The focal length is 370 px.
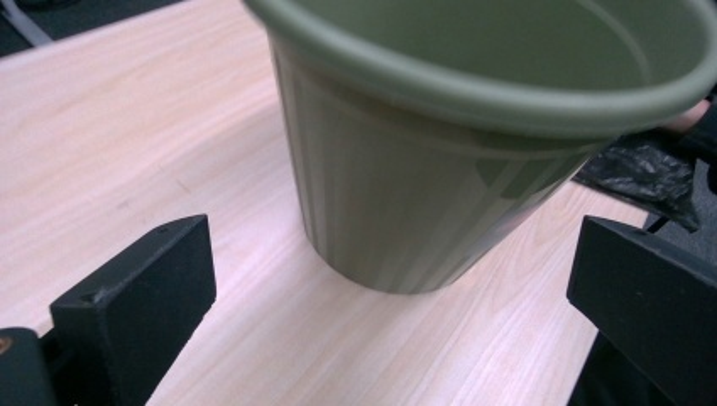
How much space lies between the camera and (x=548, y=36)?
0.24m

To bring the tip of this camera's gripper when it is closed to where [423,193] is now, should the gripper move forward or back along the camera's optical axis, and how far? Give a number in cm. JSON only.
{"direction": "forward", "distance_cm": 4.6}

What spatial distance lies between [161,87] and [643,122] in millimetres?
417

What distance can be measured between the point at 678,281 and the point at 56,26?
7.202 feet

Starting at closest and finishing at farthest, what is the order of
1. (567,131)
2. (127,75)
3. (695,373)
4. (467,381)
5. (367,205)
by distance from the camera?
(695,373)
(567,131)
(367,205)
(467,381)
(127,75)

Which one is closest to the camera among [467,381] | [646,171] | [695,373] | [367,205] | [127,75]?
[695,373]

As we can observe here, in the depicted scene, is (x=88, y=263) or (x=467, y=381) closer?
(x=467, y=381)

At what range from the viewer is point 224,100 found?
1.272ft

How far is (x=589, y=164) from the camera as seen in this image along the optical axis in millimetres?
364

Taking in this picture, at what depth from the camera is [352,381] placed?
239 millimetres

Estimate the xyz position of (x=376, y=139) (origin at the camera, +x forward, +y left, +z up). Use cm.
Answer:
(14.2, -0.7, 2.5)

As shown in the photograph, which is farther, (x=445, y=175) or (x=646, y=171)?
(x=646, y=171)

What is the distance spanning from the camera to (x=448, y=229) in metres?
0.18

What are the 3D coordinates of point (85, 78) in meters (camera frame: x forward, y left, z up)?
(0.386, 0.290, 0.132)

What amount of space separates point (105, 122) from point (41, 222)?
0.379 feet

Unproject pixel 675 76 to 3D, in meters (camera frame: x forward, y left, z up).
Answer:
(0.159, -0.138, 0.055)

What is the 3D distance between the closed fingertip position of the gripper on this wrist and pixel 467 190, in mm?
54

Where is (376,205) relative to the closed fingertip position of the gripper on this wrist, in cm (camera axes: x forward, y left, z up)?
(6.5, 0.1, 0.6)

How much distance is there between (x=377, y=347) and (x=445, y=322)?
5.4cm

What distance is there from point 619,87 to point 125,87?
43.4 cm

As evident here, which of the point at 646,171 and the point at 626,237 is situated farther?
the point at 646,171

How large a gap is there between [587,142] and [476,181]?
4.2 centimetres

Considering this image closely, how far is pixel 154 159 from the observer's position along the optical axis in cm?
32.9

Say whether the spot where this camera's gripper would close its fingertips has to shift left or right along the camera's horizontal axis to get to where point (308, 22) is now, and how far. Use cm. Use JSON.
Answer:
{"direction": "left", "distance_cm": 2.6}

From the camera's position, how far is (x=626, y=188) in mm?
355

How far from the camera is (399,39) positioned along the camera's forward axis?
11.28 inches

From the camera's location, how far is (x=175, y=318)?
6.9 cm
